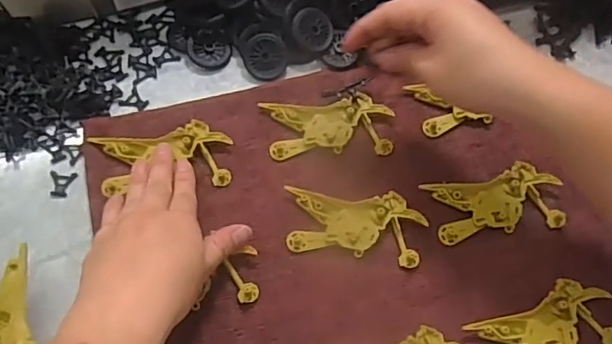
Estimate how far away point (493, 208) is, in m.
0.41
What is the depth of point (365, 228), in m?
0.40
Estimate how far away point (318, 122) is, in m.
0.44
